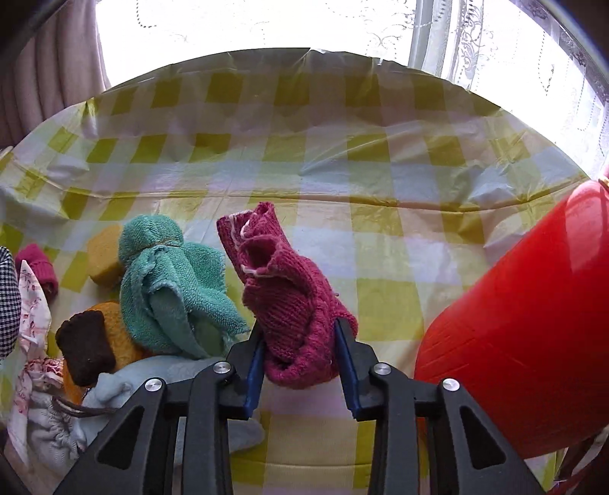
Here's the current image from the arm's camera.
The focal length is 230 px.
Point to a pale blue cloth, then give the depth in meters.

<170, 367>, 0.109m

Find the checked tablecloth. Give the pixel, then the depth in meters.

<342, 171>, 0.271m

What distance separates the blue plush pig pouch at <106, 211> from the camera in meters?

The camera can't see the blue plush pig pouch from here.

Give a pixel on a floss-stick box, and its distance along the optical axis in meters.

I can't find the floss-stick box in this picture.

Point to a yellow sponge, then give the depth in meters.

<104, 253>, 0.164m

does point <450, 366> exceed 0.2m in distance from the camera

no

